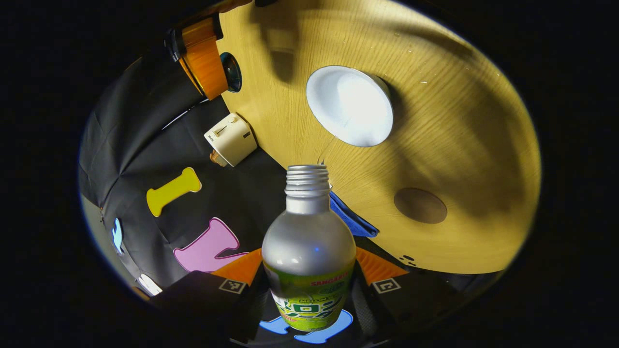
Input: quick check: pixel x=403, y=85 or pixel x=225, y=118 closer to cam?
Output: pixel x=403, y=85
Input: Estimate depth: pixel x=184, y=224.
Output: ~17.8 in
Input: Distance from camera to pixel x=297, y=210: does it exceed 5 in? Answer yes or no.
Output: no
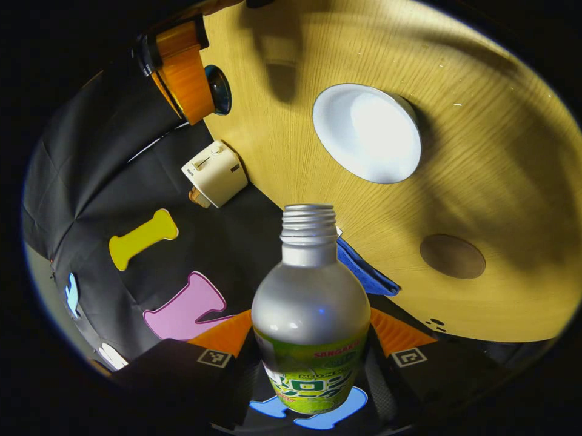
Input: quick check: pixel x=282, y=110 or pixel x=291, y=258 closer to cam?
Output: pixel x=291, y=258
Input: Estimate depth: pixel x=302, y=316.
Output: ~2.9 in
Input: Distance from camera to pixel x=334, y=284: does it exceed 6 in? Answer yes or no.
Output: no
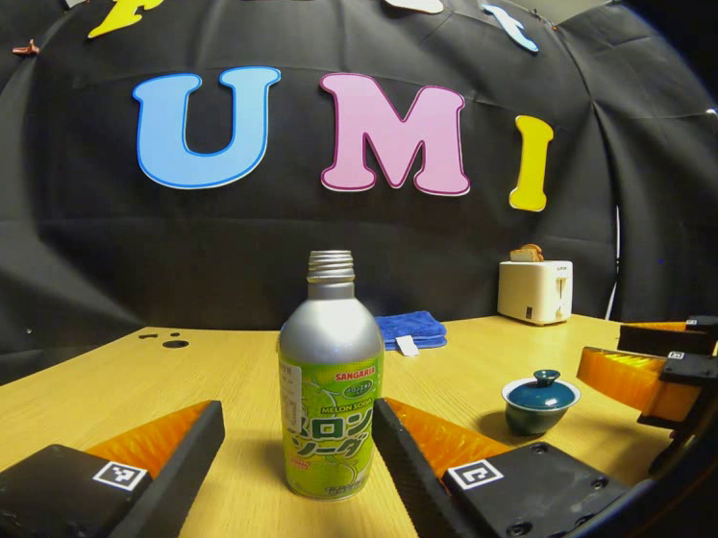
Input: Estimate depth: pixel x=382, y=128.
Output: ~24.0 in
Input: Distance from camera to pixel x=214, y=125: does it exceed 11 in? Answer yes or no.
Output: yes
